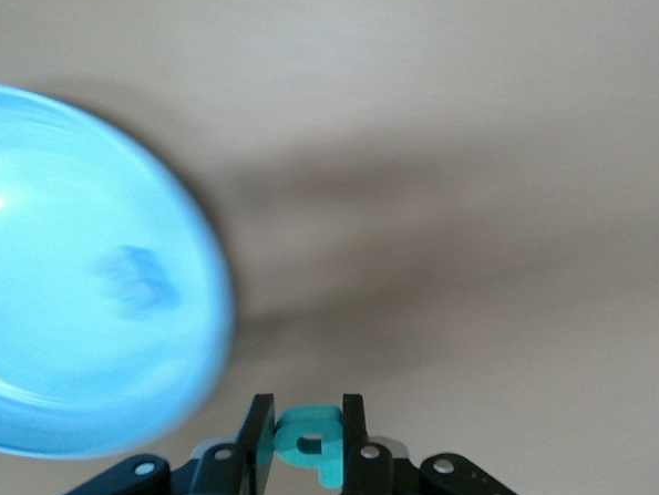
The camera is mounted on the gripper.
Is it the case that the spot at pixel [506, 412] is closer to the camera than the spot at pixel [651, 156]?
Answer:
No
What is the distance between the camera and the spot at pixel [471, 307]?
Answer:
23.6 cm
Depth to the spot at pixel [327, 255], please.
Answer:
22.7 cm
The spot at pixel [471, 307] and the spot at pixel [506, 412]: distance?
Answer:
7.7 cm
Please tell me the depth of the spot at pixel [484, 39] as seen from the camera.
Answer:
19.5 cm
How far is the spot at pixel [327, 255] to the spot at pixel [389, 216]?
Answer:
3.8 cm
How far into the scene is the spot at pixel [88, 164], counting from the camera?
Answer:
20.8 cm
